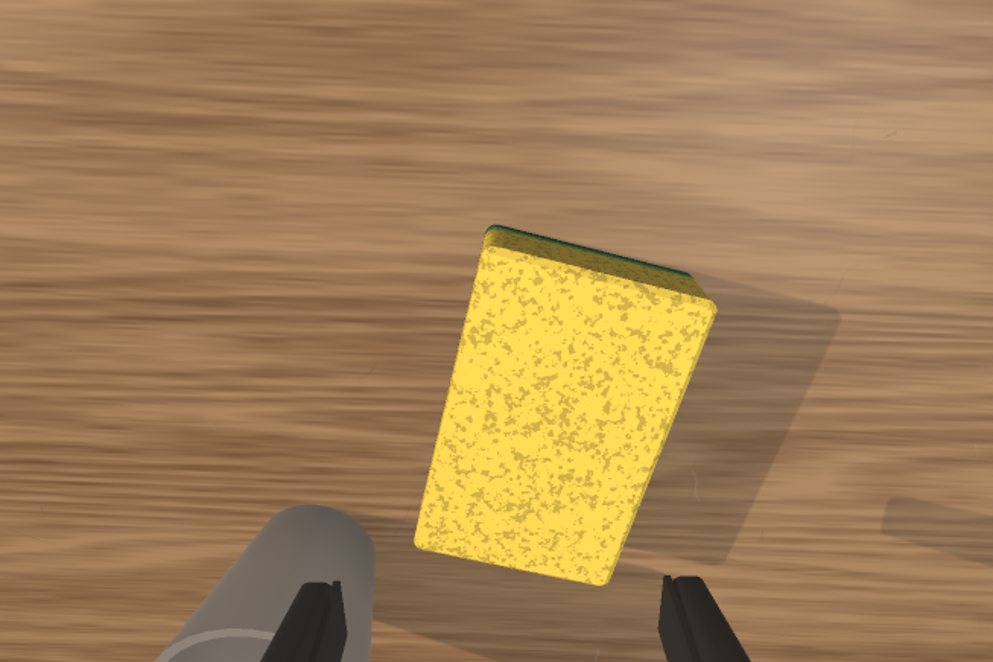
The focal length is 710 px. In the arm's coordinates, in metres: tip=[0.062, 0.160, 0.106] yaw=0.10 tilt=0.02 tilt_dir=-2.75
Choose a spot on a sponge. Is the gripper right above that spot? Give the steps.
Sponge: pixel (558, 405)
Where the gripper would land: (504, 433)
Error right in the image ≈ 0.017 m
Error up in the image ≈ 0.009 m
Image right, in the arm's axes = (cos(yaw), sin(yaw)) = (cos(0.10), sin(0.10)) = (0.995, 0.100)
Image up, in the arm's axes = (-sin(yaw), cos(yaw)) = (-0.100, 0.995)
Move = error right × image right + error up × image up = 0.017 × (0.995, 0.100) + 0.009 × (-0.100, 0.995) = (0.016, 0.011) m
Goal = tip + move = (0.062, 0.160) + (0.016, 0.011) = (0.078, 0.171) m
Length of the move = √(0.016² + 0.011²) = 0.019 m
Lined up (within 0.02 m)? 0.019 < 0.02, so yes
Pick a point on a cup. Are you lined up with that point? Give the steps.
Cup: pixel (257, 609)
Where the gripper would land: (504, 433)
Error right in the image ≈ -0.074 m
Error up in the image ≈ -0.041 m
Image right, in the arm's axes = (cos(yaw), sin(yaw)) = (cos(0.10), sin(0.10)) = (0.995, 0.100)
Image up, in the arm's axes = (-sin(yaw), cos(yaw)) = (-0.100, 0.995)
Move = error right × image right + error up × image up = -0.074 × (0.995, 0.100) + (-0.041) × (-0.100, 0.995) = (-0.070, -0.048) m
Goal = tip + move = (0.062, 0.160) + (-0.070, -0.048) = (-0.008, 0.112) m
Length of the move = √((-0.070)² + (-0.048)²) = 0.085 m
Lined up (within 0.02 m)? 0.085 ≥ 0.02, so no
